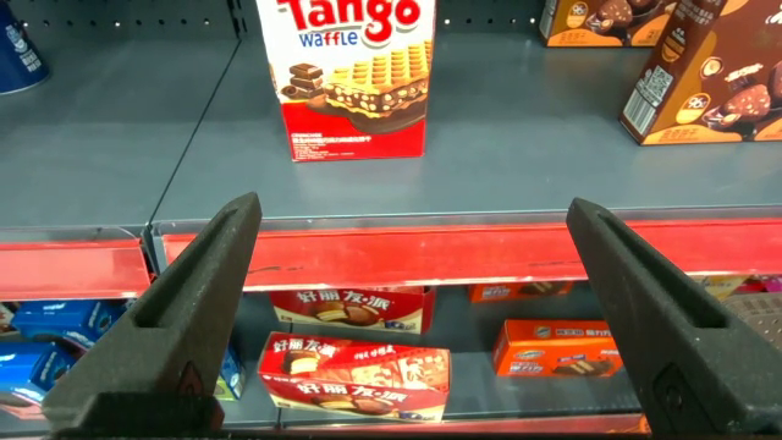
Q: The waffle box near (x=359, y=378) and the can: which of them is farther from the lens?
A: the waffle box
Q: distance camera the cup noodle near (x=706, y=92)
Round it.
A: 27 cm
